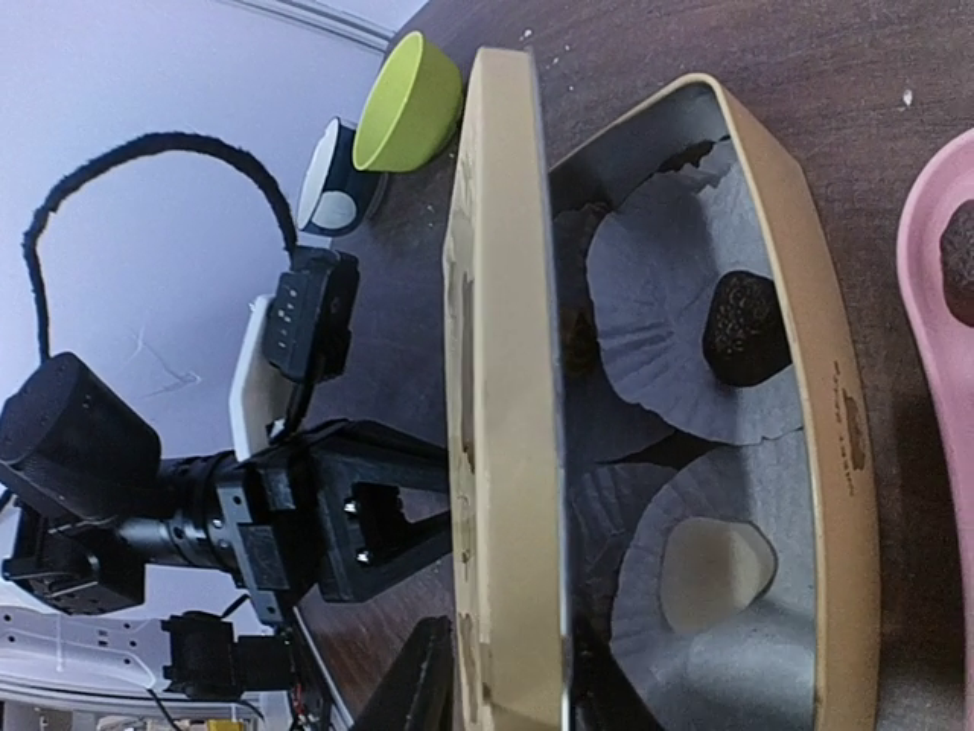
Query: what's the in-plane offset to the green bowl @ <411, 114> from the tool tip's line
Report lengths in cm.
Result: 5.7 centimeters left, 11.1 centimeters up.
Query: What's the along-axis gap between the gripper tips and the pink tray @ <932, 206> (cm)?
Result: 3.7 centimeters.
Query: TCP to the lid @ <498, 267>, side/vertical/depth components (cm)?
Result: 0.1 centimeters left, 6.8 centimeters up, 1.6 centimeters forward.
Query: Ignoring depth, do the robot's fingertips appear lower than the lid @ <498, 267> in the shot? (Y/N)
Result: Y.
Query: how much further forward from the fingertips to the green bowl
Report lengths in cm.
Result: 28.4 centimeters.
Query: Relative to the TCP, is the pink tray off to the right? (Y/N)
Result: Y.
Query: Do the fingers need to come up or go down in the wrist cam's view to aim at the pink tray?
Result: Up.
